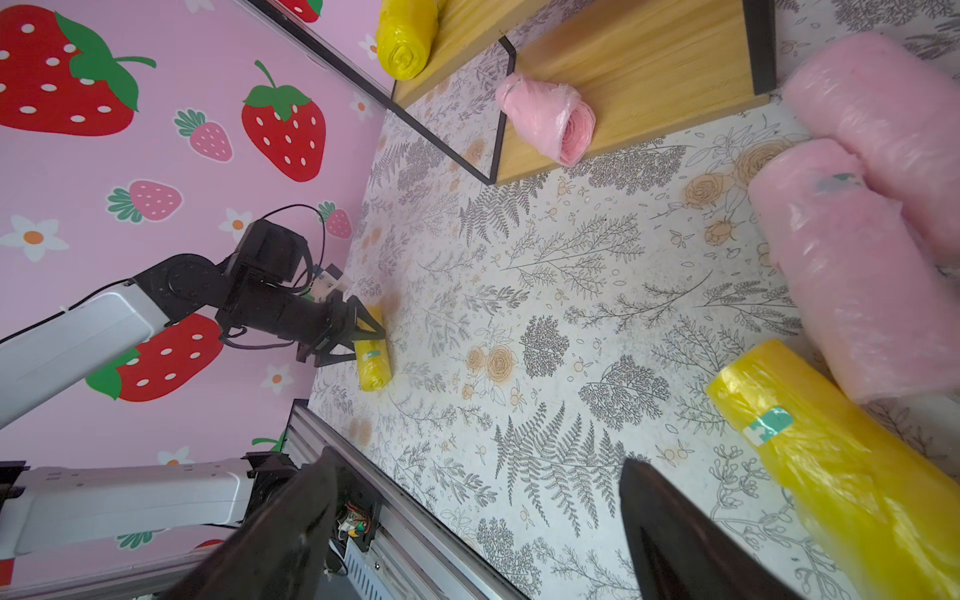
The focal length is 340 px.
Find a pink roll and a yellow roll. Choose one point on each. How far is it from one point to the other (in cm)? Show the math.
Pink roll: at (551, 117), depth: about 34.1 cm
Yellow roll: at (398, 28), depth: about 28.2 cm
Difference across the image: about 14.9 cm
Depth difference = 34.1 - 28.2 = 5.9 cm
Distance = sqrt(difference across the image^2 + depth difference^2) = sqrt(14.9^2 + 5.9^2) = 16.0 cm
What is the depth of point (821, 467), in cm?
17.3
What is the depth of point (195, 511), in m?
0.38
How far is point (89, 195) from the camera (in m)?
0.54
